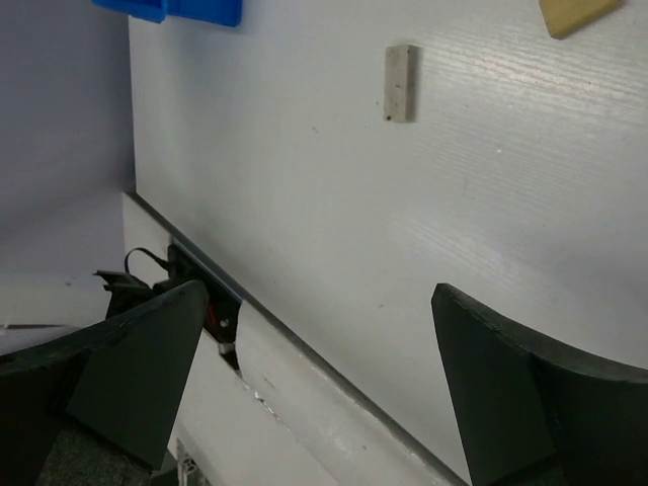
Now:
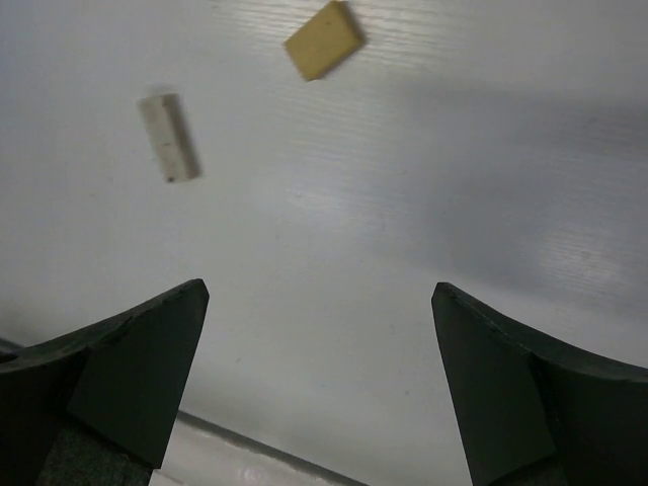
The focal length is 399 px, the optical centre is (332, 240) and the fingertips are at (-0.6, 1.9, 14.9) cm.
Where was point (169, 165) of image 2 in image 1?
[393, 104]
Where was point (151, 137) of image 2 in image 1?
[386, 79]
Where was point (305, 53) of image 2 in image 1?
[558, 7]
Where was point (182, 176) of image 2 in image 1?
[400, 116]
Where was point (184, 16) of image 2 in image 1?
out of view
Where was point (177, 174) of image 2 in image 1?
[397, 113]
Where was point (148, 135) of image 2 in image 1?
[384, 77]
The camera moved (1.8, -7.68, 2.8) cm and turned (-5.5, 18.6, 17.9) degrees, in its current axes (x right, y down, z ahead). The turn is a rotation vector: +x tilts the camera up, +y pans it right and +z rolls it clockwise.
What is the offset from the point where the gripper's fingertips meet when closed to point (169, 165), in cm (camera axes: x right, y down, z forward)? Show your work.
In image 1: (393, 104)
Lens distortion: small
Corrected for the turn = (393, 104) rotated by (5.5, -18.6, -17.9) degrees = (210, 64)
Disparity in y = 64 - 165 = -101 px
Pixels from centre = 64 - 240 = -176 px
Depth = (focal length · move down - pixels from centre · move ahead) / disparity = (399 · (-7.68) - (-176) · 2.8) / (-101) = (-3064.32 - (-492.8)) / (-101) = -2571.52 / (-101) = 25.5 cm
Right of the camera = (x - centre x) · depth / focal length = (169 - 332) · 25.5 / 399 = -10.4 cm
Down from the camera = (y - centre y) · depth / focal length = (165 - 240) · 25.5 / 399 = -4.8 cm
Offset = (right, down, depth) - fingertips = (-10.4, -4.8, 25.5) - (-0.6, 1.9, 14.9) = (-9.8, -6.7, 10.6) cm
Is that point where the fingertips would close? no
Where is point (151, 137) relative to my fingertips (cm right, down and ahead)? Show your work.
In image 1: (386, 79)
Lens distortion: small
Corrected for the turn = (386, 79) rotated by (5.5, -18.6, -17.9) degrees = (194, 38)
Disparity in y = 38 - 137 = -99 px
Pixels from centre = 38 - 240 = -202 px
Depth = (focal length · move down - pixels from centre · move ahead) / disparity = (399 · (-7.68) - (-202) · 2.8) / (-99) = (-3064.32 - (-565.6)) / (-99) = -2498.72 / (-99) = 25.2 cm
Right of the camera ≈ -11.6 cm
Down from the camera ≈ -6.6 cm
Offset = (right, down, depth) - fingertips = (-11.6, -6.6, 25.2) - (-0.6, 1.9, 14.9) = (-11.0, -8.5, 10.3) cm
Is that point where the fingertips would close? no
